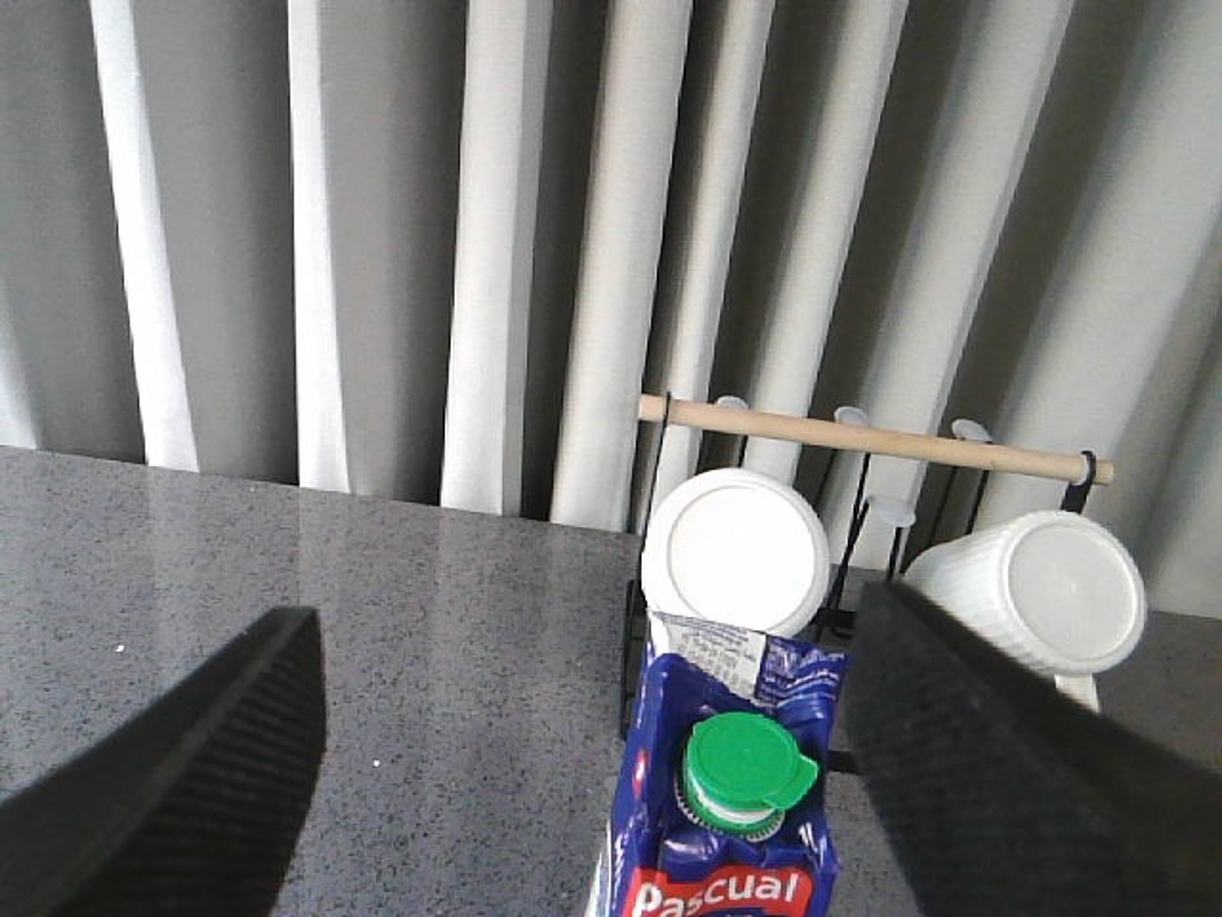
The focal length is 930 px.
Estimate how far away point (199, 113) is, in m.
0.591
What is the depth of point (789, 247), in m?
0.575
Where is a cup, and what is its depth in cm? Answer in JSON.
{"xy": [1045, 583], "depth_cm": 42.9}
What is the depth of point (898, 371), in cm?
60.7
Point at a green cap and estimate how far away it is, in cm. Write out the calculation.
Location: (749, 772)
Opposite edges: (695, 726), (782, 813)
Span in the image = √((782 - 695)² + (813 - 726)²) = 123 px
True span ≈ 3.2 cm
Depth = focal length · true span / span in the image = 930 · 3.2 / 123 = 24.2 cm
